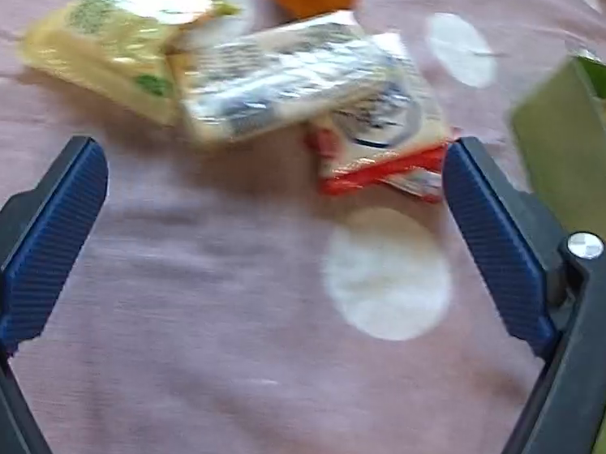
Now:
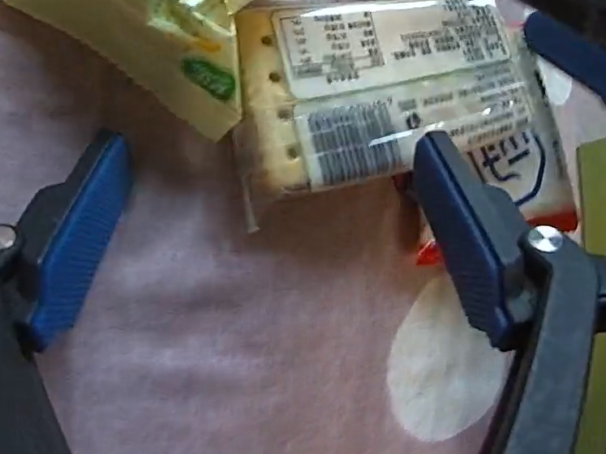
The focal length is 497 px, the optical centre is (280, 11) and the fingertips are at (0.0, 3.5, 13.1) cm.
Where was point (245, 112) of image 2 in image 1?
[178, 105]
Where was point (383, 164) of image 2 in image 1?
[269, 120]
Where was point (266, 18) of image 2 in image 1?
[184, 55]
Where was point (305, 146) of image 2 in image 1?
[217, 118]
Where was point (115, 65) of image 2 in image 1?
[105, 93]
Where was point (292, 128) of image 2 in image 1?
[207, 109]
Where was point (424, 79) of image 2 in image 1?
[293, 69]
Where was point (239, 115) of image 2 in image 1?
[174, 107]
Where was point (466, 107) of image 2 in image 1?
[328, 80]
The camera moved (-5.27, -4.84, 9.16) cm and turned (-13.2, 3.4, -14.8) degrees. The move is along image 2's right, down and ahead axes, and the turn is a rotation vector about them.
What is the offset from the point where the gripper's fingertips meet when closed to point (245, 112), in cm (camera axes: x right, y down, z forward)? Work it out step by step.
Same point in image 1: (178, 105)
Lens distortion: small
Without the rotation = (178, 105) rotated by (13.2, -3.4, 14.8) degrees = (142, -42)
Disparity in y = -42 - 112 = -154 px
Pixels from centre = -42 - 11 = -53 px
Depth = (focal length · move down - pixels from centre · move ahead) / disparity = (497 · (-4.84) - (-53) · 9.16) / (-154) = (-2405.48 - (-485.48)) / (-154) = -1920 / (-154) = 12.5 cm
Right of the camera = (x - centre x) · depth / focal length = (245 - 280) · 12.5 / 497 = -0.9 cm
Down from the camera = (y - centre y) · depth / focal length = (112 - 11) · 12.5 / 497 = 2.5 cm
Offset = (right, down, depth) - fingertips = (-0.9, 2.5, 12.5) - (0.0, 3.5, 13.1) = (-0.9, -1.0, -0.6) cm
Between the fingers? maybe
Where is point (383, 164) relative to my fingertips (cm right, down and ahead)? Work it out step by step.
Same point in image 1: (269, 120)
Lens distortion: small
Without the rotation = (269, 120) rotated by (13.2, -3.4, 14.8) degrees = (228, -5)
Disparity in y = -5 - 164 = -169 px
Pixels from centre = -5 - 11 = -16 px
Depth = (focal length · move down - pixels from centre · move ahead) / disparity = (497 · (-4.84) - (-16) · 9.16) / (-169) = (-2405.48 - (-146.56)) / (-169) = -2258.92 / (-169) = 13.4 cm
Right of the camera ≈ 2.9 cm
Down from the camera ≈ 4.4 cm
Offset = (right, down, depth) - fingertips = (2.9, 4.4, 13.4) - (0.0, 3.5, 13.1) = (2.9, 0.9, 0.3) cm
Between the fingers? maybe
